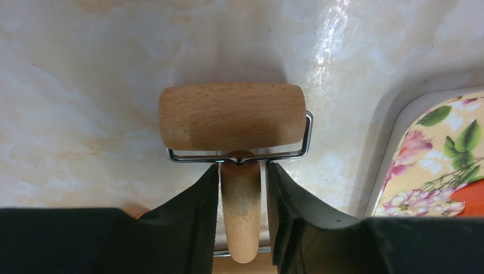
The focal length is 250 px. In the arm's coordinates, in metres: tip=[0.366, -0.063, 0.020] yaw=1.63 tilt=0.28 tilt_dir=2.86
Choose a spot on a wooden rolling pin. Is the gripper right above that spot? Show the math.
Wooden rolling pin: pixel (224, 116)
Where the gripper would land: (246, 168)
Error right in the picture: about -0.011 m
Error up in the picture: about 0.051 m
Picture right, in the arm's axes = (cos(yaw), sin(yaw)) = (cos(1.63), sin(1.63)) = (-0.059, 0.998)
Picture up, in the arm's axes = (-sin(yaw), cos(yaw)) = (-0.998, -0.059)
Move = error right * picture right + error up * picture up = -0.011 * (-0.059, 0.998) + 0.051 * (-0.998, -0.059) = (-0.050, -0.014) m
Target = tip + move = (0.366, -0.063) + (-0.050, -0.014) = (0.316, -0.077) m
Distance to move = sqrt((-0.050)^2 + (-0.014)^2) = 0.052 m
Lined up (within 0.02 m)? 0.052 >= 0.02, so no
